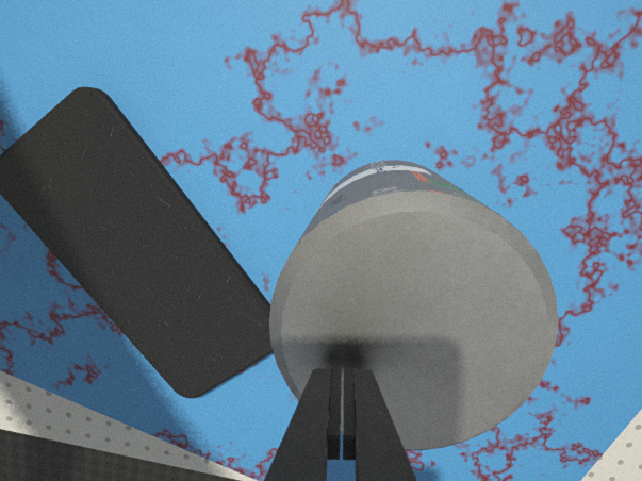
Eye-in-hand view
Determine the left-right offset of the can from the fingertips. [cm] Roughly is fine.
right 2 cm
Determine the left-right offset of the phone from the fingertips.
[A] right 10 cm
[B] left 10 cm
B
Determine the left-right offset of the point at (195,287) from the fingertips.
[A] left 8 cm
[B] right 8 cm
A
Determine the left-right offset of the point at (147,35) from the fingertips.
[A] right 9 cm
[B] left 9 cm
B
